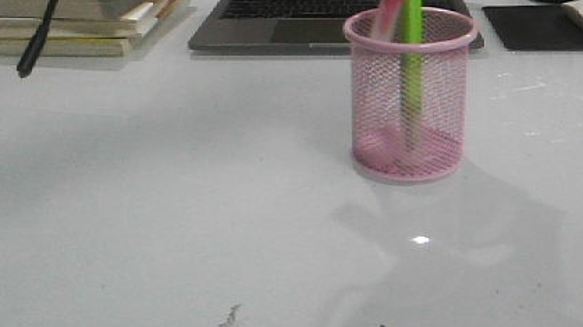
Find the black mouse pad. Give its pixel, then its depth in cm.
(579, 24), 74.1 cm
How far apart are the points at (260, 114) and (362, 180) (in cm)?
14.0
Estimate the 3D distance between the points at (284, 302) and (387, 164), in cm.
13.4
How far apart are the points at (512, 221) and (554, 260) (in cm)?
4.2
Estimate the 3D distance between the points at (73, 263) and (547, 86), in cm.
42.1
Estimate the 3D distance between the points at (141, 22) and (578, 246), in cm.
50.4
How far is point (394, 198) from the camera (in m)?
0.452
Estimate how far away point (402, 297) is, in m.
0.362
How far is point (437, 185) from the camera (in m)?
0.460
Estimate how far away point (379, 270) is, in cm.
38.2
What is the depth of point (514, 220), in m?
0.424
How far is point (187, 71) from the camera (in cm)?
66.4
